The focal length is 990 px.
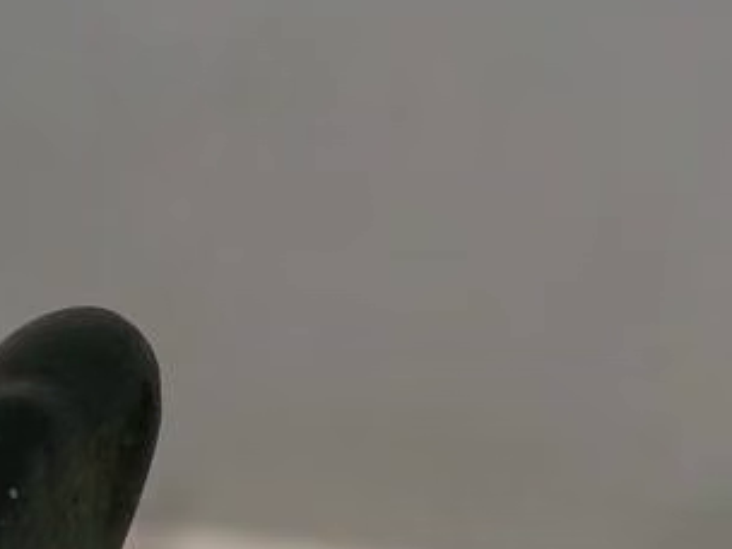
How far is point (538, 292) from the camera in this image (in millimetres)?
305

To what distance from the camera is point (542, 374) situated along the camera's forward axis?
1.145ft

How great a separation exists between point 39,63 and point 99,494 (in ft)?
0.64

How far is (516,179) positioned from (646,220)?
3.9 cm

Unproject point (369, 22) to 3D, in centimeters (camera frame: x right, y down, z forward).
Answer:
(0.1, -5.7, 22.4)

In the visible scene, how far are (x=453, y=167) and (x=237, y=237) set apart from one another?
3.11 inches

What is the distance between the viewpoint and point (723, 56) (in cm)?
21.5

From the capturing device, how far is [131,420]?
92 mm

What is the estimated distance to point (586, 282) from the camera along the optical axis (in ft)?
0.97

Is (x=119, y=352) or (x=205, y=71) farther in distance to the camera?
(x=205, y=71)

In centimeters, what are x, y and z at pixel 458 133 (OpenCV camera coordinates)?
(2.4, -3.6, 25.1)

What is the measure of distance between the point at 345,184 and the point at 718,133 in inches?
3.96

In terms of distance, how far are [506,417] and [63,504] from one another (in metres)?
0.32

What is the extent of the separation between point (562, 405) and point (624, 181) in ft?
0.44

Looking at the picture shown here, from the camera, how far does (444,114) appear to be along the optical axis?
0.25 meters

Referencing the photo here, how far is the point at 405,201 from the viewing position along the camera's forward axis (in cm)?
27.9

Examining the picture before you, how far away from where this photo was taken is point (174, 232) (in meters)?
0.31

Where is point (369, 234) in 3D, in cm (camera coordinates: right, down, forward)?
(0.1, -1.2, 29.5)

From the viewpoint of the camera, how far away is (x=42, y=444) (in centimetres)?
7.3
